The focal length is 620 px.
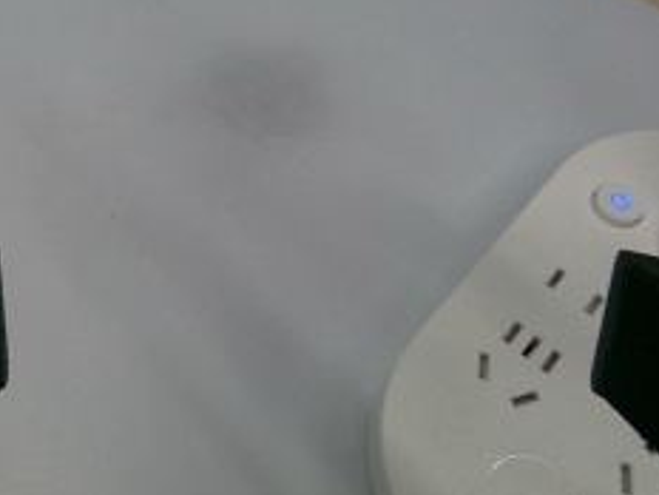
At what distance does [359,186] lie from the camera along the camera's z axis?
25.3 cm

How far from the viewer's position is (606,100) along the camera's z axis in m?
0.280

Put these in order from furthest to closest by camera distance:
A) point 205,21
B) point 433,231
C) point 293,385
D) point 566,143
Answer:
point 205,21, point 566,143, point 433,231, point 293,385

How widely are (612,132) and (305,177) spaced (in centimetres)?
12.9

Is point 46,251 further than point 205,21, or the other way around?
point 205,21

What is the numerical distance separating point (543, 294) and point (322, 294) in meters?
0.074

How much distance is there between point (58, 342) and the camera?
21.5 cm

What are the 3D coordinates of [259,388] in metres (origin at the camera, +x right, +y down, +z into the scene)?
(-0.025, 0.048, 0.213)

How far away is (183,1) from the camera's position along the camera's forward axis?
0.295m

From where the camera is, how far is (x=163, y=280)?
0.749ft

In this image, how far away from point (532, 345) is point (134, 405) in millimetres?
129

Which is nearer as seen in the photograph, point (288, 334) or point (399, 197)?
point (288, 334)

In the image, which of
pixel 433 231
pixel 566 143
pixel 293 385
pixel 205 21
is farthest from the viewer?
pixel 205 21

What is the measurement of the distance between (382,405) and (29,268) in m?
0.142

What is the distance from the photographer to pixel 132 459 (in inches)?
7.86

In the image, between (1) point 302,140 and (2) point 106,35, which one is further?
(2) point 106,35

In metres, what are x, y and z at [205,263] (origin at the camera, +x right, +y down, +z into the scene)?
(-0.048, 0.006, 0.233)

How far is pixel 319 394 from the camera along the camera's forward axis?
0.214 metres

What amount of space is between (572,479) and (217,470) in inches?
4.06

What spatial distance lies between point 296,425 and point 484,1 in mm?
218

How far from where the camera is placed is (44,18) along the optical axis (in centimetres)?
28.6

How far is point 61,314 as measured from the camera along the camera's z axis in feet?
0.719

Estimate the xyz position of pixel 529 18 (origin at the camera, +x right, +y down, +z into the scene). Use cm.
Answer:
(9.2, -10.7, 30.1)
